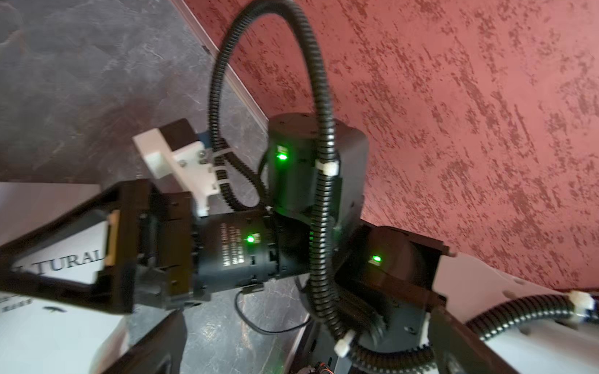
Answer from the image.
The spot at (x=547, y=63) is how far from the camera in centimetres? 26.5 cm
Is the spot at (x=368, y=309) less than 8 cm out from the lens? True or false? false
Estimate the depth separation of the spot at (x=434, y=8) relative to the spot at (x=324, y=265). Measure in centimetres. 13.4 cm
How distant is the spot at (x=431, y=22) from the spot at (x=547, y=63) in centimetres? 13.5 cm
